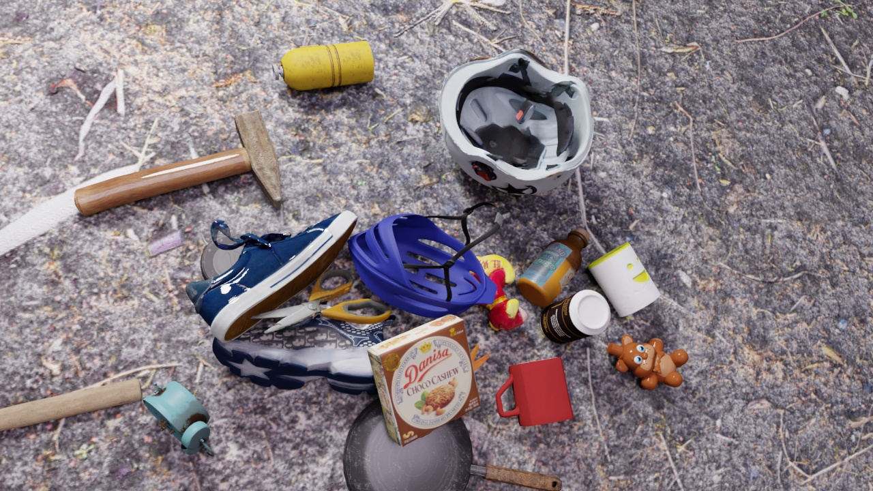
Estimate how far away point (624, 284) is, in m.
1.059
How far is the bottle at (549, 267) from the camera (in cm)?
108.3
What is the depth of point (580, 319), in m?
0.993
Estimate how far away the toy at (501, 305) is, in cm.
104.2
